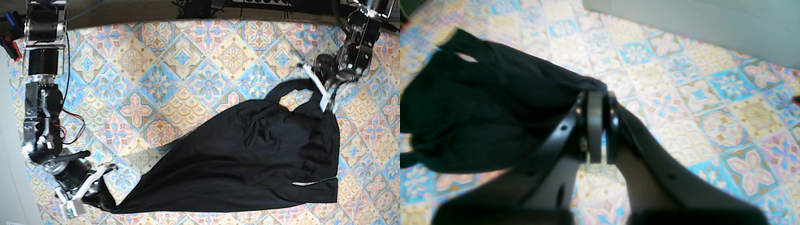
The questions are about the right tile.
How far is the spot at [463, 23] from me, looking through this camera?
=> Approx. 54.5 centimetres.
For the spot at [691, 151] and the grey panel near [696, 25], whose distance to the camera is larger?
=> The grey panel near [696, 25].
What distance is the spot at [713, 54] from the camera at?
=> Approx. 46.3 centimetres.
Work out whether the spot at [705, 103] or the spot at [482, 143] is the more distant one.
=> The spot at [705, 103].
Does the spot at [744, 16] sit beyond the 80 centimetres mark from the camera?
=> No.
How far into the scene is the spot at [711, 70], counting from the camera?
=> Approx. 43.7 centimetres.
